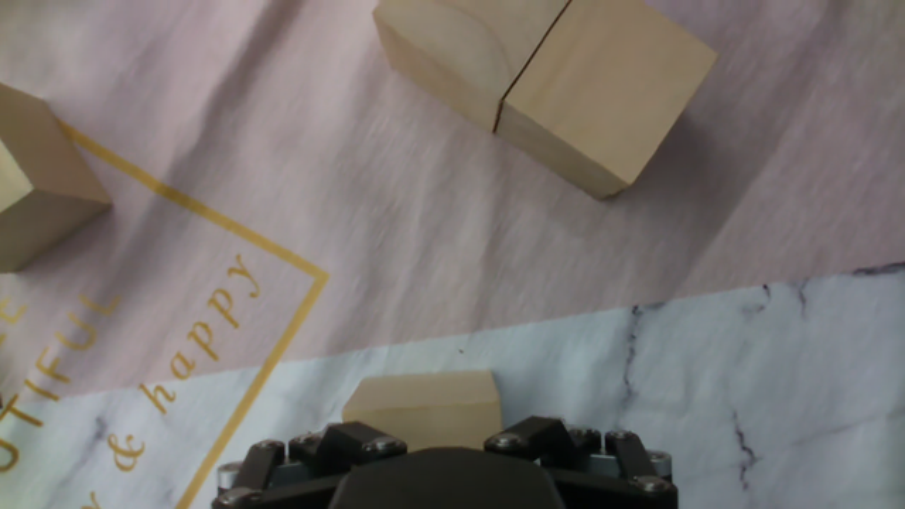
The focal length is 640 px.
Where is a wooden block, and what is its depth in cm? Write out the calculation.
Pixel: (598, 98)
Edges: (540, 48), (666, 131)
Size in pixels = √((666 − 540)² + (131 − 48)²) = 151 px
Actual size ≈ 5.7 cm
Depth = focal length × actual size ÷ size in pixels = 640 × 5.7 ÷ 151 = 24.2 cm
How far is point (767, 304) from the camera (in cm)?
30.1
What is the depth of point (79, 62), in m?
0.298
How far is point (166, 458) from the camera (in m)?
0.297
